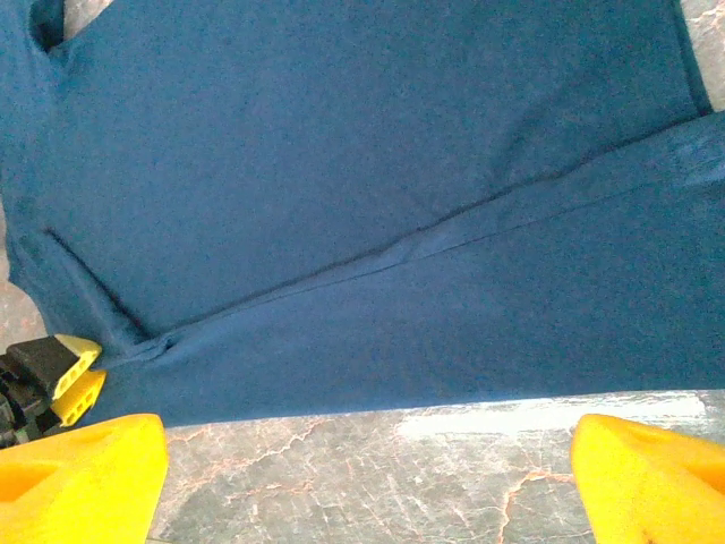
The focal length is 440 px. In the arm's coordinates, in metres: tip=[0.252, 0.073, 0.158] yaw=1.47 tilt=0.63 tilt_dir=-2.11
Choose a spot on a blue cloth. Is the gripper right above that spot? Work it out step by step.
Blue cloth: at (308, 206)
Where the gripper would land: (535, 292)
Gap right in the image: about -0.136 m
Gap up in the image: about 0.035 m
Image right, in the arm's axes = (cos(yaw), sin(yaw)) = (cos(1.47), sin(1.47)) = (0.101, 0.995)
Image up, in the arm's axes = (-sin(yaw), cos(yaw)) = (-0.995, 0.101)
Move = gap right * image right + gap up * image up = -0.136 * (0.101, 0.995) + 0.035 * (-0.995, 0.101) = (-0.049, -0.132) m
Goal = tip + move = (0.252, 0.073) + (-0.049, -0.132) = (0.203, -0.059) m
Distance to move = sqrt((-0.049)^2 + (-0.132)^2) = 0.141 m
Lined up (within 0.02 m)? 0.141 >= 0.02, so no
